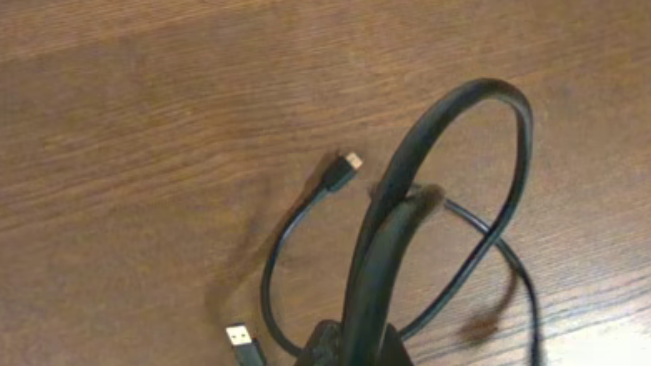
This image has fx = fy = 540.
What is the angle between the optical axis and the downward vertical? 7°
